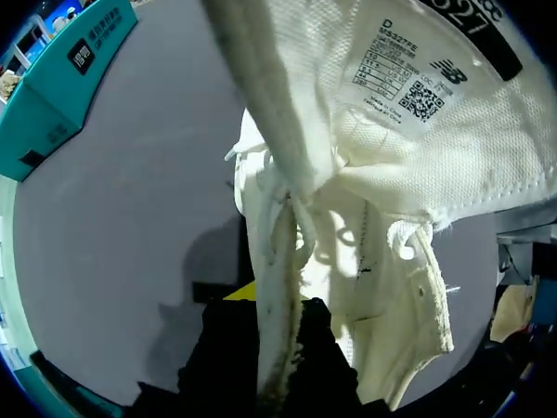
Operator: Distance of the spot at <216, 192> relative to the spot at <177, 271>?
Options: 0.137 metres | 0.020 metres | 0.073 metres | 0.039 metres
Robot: 0.073 metres
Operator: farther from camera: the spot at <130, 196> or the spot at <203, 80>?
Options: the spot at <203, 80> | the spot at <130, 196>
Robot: the spot at <203, 80>
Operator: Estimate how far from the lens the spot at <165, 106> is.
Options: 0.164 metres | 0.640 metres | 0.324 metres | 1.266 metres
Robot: 0.164 metres
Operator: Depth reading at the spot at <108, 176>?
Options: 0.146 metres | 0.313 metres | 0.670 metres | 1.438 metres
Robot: 0.146 metres
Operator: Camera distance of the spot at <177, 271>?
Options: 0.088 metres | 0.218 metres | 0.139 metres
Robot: 0.139 metres
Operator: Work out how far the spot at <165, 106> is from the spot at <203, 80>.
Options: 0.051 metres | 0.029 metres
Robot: 0.051 metres
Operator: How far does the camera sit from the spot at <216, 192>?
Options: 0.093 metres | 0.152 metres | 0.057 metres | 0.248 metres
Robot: 0.152 metres
